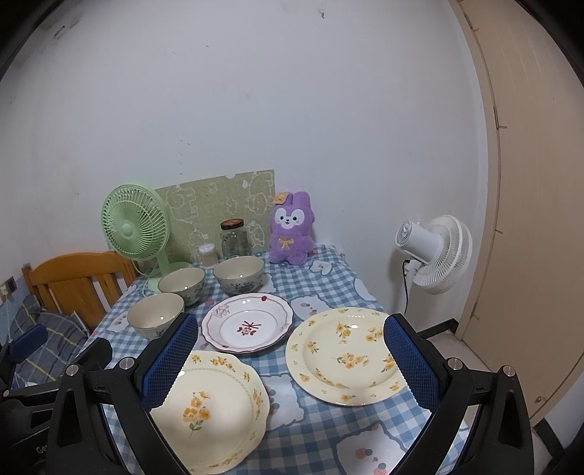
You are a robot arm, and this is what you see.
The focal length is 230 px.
pixel (250, 436) depth value - 19.8 centimeters.
pixel (379, 233) z-depth - 82.2 centimeters.
more distant: pixel (195, 295) or pixel (202, 210) - Pixel (202, 210).
larger camera distance pixel (372, 319) or pixel (405, 285) - Pixel (405, 285).
straight-line distance pixel (372, 319) to pixel (405, 285) - 45.2 centimeters.
Euclidean pixel (202, 210)–pixel (250, 436) - 66.1 centimeters.
sensor-to-pixel (313, 199) distance - 74.1 centimeters.
